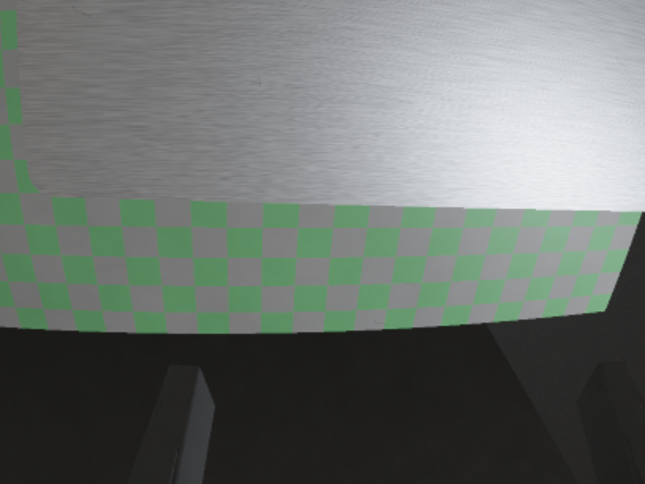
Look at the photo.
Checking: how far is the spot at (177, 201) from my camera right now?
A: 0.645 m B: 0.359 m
B
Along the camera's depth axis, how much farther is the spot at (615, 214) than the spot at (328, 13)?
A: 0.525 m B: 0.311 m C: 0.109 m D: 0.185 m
C
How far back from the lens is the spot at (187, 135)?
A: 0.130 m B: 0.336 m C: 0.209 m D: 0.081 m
B
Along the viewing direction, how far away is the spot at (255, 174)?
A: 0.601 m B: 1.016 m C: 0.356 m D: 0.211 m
C
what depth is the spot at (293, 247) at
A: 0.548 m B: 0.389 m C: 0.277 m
B
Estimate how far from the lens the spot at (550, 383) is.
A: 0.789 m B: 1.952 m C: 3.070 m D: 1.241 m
B
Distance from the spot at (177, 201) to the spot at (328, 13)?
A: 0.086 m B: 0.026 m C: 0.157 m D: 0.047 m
C
